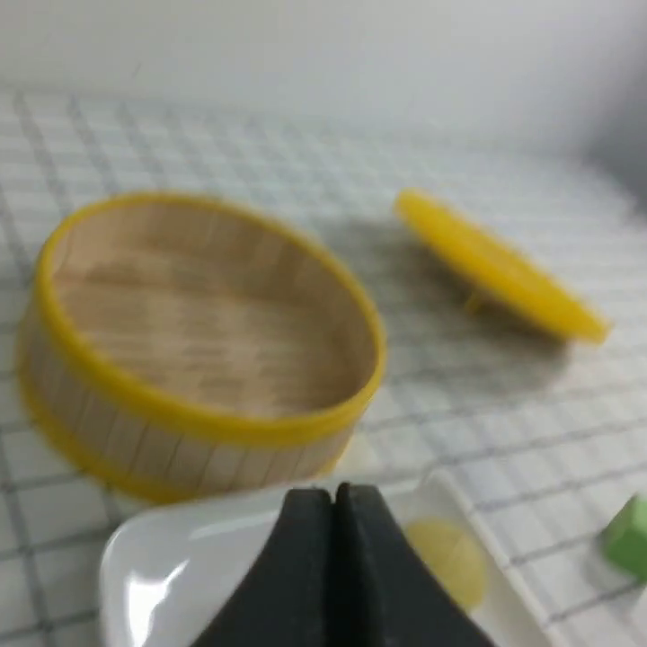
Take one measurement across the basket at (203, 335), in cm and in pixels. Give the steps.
Real size ≈ 20.0 cm
Edges: (28, 306), (367, 402)
Size in pixels = √((367 − 28)² + (402 − 306)²) = 352 px
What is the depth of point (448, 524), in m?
0.46
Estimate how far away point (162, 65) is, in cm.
83.6
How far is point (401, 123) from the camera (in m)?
1.04
